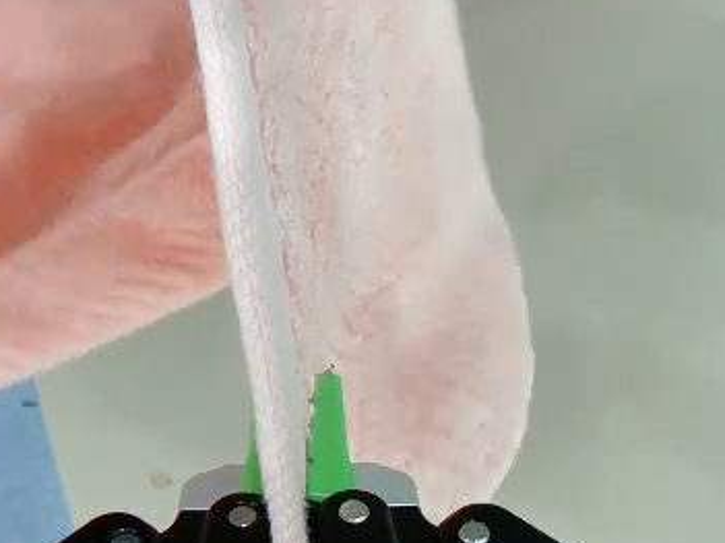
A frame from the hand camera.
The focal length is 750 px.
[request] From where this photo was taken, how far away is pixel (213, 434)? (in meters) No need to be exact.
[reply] ~0.58 m
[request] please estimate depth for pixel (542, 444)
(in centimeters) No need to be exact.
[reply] ~54 cm
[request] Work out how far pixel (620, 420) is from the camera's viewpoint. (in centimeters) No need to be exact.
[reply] ~53 cm
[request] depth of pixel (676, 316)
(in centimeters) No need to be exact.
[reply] ~50 cm
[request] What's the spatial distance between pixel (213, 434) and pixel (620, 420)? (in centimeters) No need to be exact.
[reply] ~31 cm
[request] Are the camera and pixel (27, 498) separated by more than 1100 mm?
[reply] yes
